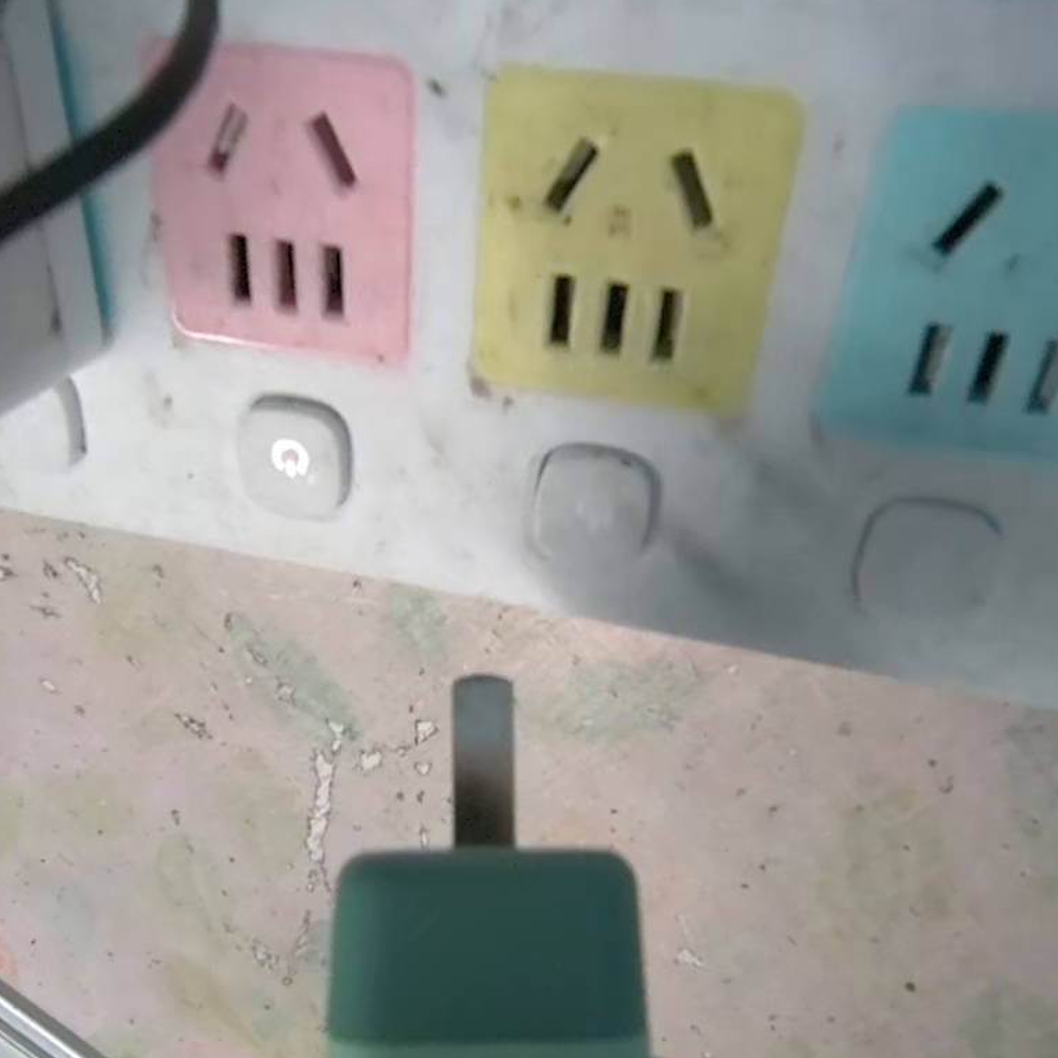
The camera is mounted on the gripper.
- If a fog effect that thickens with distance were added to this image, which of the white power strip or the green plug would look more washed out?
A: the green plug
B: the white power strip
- B: the white power strip
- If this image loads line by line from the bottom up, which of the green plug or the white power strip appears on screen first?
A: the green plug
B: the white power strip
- A: the green plug
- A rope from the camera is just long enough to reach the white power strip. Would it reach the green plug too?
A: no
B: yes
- B: yes
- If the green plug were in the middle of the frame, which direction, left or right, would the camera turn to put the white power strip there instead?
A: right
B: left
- A: right
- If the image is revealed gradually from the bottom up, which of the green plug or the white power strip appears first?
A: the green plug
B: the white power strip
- A: the green plug
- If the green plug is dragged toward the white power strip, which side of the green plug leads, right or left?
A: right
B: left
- A: right
